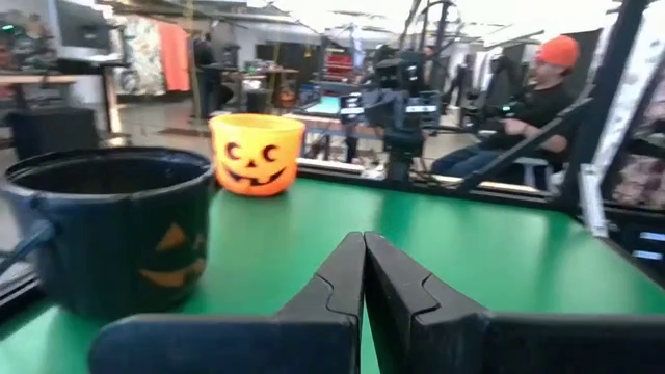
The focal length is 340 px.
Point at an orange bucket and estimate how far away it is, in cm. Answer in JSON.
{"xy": [257, 139], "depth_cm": 58.0}
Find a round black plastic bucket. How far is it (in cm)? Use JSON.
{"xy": [114, 202], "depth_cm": 24.9}
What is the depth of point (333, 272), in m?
0.075
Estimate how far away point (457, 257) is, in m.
0.489
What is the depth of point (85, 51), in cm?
346.0
